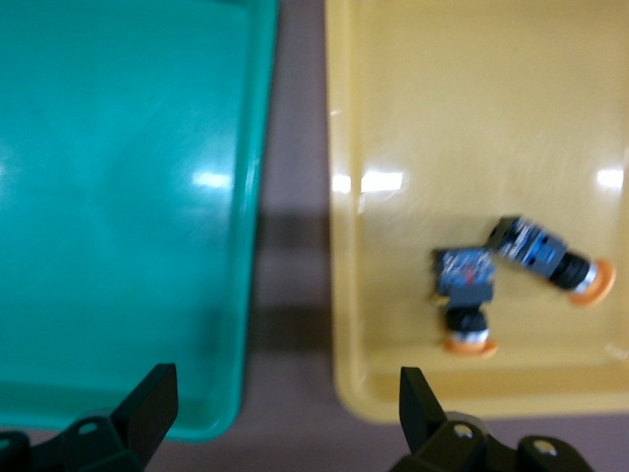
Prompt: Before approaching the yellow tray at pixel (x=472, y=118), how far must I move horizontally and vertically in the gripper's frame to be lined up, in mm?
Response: Shift 127 millimetres to the right and 134 millimetres up.

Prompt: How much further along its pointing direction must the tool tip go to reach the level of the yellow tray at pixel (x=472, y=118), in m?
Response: Around 0.132 metres to go.

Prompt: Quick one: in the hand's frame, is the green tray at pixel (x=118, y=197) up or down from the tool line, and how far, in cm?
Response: In the end effector's frame, the vertical correction needed to align with the green tray at pixel (x=118, y=197) is 7.6 centimetres up.

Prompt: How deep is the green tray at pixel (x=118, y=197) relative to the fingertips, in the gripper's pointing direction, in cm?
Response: Close to 12.4 centimetres.

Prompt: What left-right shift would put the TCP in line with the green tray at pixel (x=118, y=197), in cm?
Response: 13.3 centimetres to the left, approximately.

